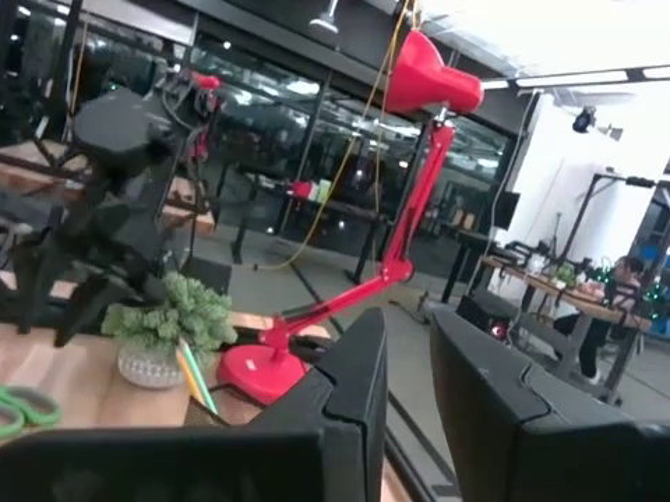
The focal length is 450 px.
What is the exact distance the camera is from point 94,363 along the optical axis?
61.7 centimetres

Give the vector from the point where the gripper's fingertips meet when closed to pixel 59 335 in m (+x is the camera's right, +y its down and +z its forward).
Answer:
(-0.279, 0.062, 0.342)

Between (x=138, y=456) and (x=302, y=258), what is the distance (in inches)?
194.91

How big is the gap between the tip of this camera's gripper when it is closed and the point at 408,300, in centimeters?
468.5

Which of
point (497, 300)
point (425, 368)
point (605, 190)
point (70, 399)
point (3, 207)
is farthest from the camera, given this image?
point (605, 190)

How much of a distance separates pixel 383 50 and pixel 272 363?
16.535 ft

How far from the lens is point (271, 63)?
4.794 m

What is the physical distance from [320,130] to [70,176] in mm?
3647

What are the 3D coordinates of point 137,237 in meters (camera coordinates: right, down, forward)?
(-0.198, -0.014, 0.477)

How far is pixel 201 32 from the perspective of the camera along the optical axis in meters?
4.580

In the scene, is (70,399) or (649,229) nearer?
(70,399)

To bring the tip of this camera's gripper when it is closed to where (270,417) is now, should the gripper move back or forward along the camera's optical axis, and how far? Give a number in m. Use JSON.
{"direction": "back", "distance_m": 0.048}

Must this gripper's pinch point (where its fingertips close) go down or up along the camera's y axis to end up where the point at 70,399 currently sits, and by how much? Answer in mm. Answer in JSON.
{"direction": "down", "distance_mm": 150}

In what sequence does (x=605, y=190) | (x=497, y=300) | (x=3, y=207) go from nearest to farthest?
(x=3, y=207)
(x=497, y=300)
(x=605, y=190)

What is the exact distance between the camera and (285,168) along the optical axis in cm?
498.5

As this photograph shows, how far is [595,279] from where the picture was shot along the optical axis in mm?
3338

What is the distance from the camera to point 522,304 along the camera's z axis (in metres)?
3.717

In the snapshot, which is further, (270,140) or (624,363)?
(270,140)

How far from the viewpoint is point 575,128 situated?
487.2 cm

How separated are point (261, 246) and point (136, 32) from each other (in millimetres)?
2321

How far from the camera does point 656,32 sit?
295.3 cm

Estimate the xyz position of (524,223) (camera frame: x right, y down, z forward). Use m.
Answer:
(2.163, -0.313, 5.022)

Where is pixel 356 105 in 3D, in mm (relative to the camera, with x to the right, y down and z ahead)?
(251, -1640, 5094)

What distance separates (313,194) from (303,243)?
3.030 feet

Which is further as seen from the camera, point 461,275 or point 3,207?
point 461,275

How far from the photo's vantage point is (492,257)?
391.9 cm

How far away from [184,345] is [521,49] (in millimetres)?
4566
